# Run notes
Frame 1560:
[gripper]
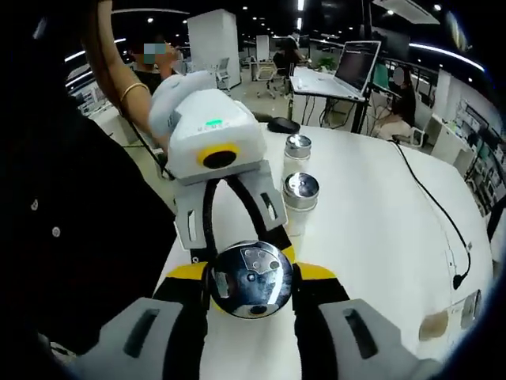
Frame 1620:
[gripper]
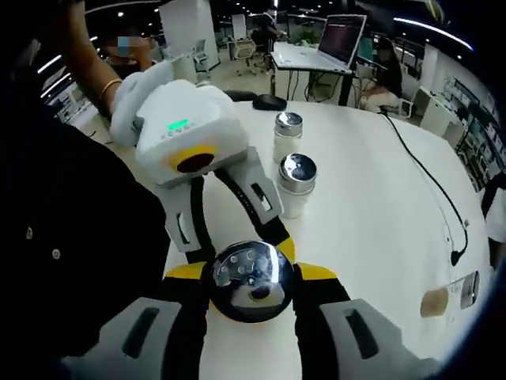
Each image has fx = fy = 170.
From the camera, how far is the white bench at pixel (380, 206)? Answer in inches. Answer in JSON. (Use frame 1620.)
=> {"value_in": 9.2}
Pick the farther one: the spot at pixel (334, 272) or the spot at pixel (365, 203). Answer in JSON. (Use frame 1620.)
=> {"value": "spot at pixel (365, 203)"}
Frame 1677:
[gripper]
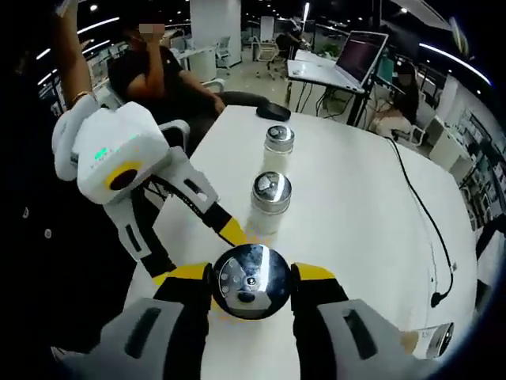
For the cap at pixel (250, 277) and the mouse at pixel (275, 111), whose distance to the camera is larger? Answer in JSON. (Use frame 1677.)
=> {"value": "mouse"}
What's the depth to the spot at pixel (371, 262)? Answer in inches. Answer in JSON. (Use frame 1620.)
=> {"value_in": 7.1}
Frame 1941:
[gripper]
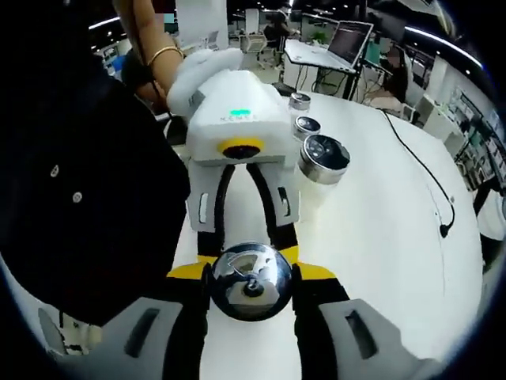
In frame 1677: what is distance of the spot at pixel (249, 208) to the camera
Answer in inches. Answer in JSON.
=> {"value_in": 10.5}
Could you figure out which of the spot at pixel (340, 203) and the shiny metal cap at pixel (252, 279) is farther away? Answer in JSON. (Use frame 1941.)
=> {"value": "spot at pixel (340, 203)"}
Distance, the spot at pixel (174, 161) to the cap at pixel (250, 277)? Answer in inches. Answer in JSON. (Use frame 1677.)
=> {"value_in": 4.4}
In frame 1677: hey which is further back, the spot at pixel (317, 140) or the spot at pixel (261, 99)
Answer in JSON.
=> {"value": "spot at pixel (261, 99)"}
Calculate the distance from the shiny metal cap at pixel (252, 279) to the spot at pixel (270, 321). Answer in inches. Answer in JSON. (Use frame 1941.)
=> {"value_in": 5.1}
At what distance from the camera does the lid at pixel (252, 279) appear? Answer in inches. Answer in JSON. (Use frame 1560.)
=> {"value_in": 3.7}
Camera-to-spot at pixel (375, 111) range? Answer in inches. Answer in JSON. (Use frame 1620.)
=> {"value_in": 52.6}
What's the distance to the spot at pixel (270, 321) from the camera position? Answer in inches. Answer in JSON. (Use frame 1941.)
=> {"value_in": 6.4}
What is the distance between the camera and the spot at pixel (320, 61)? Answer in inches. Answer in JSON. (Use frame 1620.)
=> {"value_in": 17.5}
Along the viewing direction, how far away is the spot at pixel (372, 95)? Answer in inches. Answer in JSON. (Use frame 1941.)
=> {"value_in": 50.5}
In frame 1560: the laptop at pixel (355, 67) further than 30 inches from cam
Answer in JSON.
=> {"value": false}
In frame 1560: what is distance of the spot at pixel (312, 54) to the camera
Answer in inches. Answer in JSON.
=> {"value_in": 113.3}
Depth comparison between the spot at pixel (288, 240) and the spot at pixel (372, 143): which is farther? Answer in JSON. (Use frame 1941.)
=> {"value": "spot at pixel (372, 143)"}
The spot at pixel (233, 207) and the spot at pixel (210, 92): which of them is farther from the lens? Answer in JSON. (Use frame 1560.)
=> {"value": "spot at pixel (233, 207)"}
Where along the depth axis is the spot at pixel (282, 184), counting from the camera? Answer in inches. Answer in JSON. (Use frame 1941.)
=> {"value_in": 5.6}
